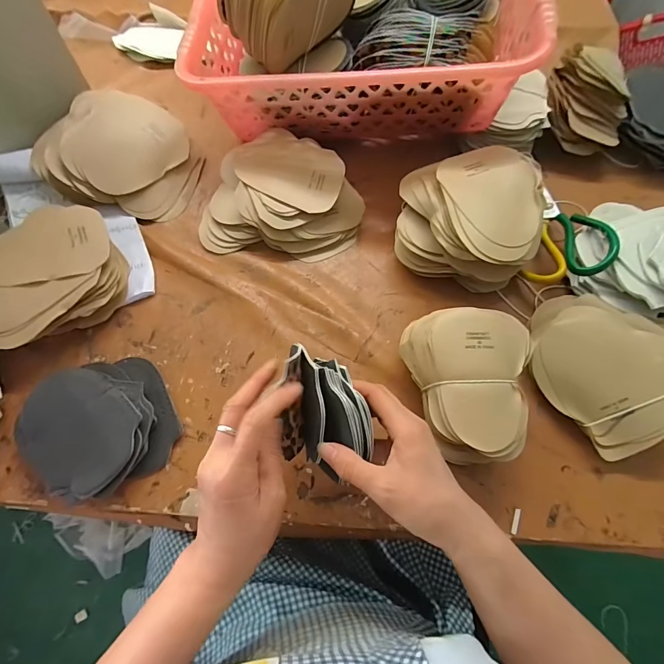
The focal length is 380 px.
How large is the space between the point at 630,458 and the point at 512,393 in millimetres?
160

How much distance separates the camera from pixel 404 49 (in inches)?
16.24

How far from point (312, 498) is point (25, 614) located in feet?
3.412

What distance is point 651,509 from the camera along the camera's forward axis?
379mm

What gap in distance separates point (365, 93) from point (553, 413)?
0.416 m

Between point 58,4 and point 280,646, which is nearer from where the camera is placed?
point 280,646

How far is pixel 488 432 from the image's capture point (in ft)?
1.112

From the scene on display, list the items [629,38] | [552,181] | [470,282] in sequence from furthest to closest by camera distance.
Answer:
[629,38] → [552,181] → [470,282]

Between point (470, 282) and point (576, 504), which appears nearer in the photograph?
point (576, 504)

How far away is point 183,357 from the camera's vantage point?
42.7 cm

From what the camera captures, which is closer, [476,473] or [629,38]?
[476,473]

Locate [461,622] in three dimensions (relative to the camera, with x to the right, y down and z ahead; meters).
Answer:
(0.133, 0.300, 0.390)

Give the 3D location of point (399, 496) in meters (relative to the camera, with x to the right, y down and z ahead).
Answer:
(0.048, 0.118, 0.270)

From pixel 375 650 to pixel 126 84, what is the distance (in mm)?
745

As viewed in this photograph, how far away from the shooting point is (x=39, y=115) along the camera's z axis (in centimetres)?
46.7

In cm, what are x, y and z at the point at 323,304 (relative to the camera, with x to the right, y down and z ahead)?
(-1.0, -3.3, 45.1)

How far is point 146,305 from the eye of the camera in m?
0.447

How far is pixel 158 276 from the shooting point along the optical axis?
0.458 meters

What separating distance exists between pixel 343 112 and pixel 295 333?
0.923 ft

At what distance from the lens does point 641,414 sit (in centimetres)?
37.5

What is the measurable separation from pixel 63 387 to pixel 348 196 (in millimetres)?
380

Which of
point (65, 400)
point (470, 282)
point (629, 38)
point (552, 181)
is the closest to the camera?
point (65, 400)

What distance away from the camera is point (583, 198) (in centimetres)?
52.5
